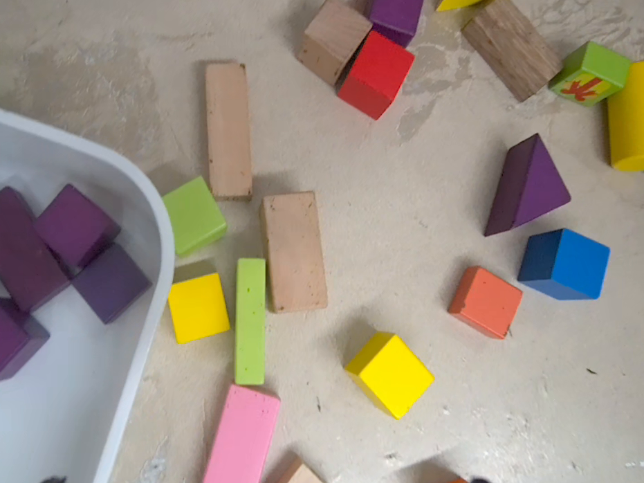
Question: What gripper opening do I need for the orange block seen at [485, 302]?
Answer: 3.4 centimetres

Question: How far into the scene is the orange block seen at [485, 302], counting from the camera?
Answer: 26.1 centimetres

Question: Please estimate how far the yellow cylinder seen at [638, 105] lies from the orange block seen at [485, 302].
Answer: 14.6 centimetres

